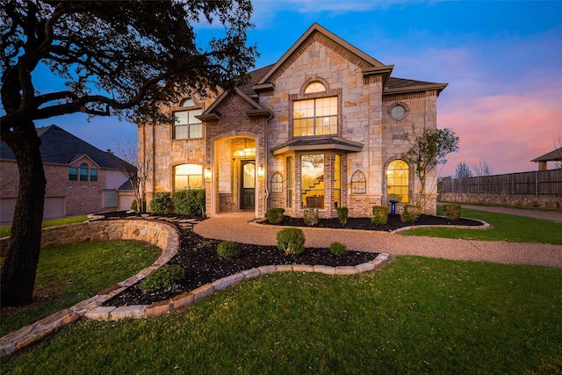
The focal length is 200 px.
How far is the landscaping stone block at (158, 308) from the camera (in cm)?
278.7
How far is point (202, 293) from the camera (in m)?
3.19
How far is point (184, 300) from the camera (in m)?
2.95
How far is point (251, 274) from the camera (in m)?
3.85
